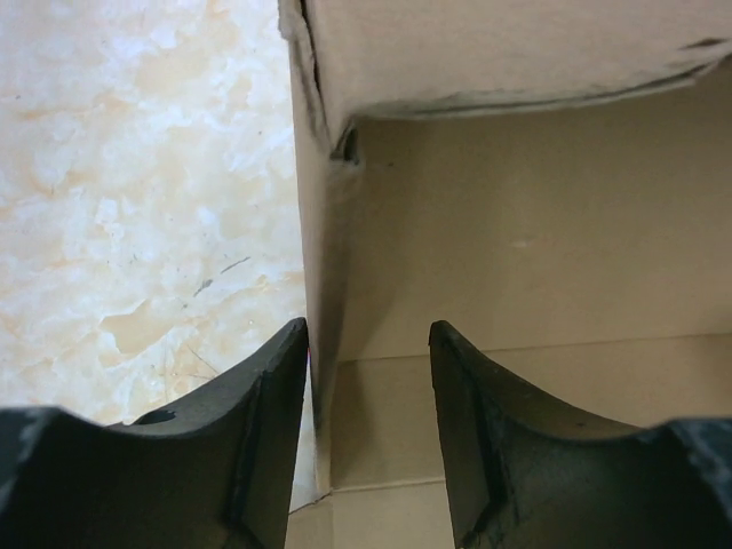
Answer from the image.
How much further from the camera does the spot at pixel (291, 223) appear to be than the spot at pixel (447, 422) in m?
0.157 m
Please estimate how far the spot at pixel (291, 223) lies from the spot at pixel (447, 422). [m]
0.186 m
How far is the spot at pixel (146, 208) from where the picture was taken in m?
0.280 m
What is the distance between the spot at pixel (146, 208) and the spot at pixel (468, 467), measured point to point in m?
0.260 m
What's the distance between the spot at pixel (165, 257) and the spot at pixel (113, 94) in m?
0.125 m
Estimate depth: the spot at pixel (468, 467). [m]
0.094 m
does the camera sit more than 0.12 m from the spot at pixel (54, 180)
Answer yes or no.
yes
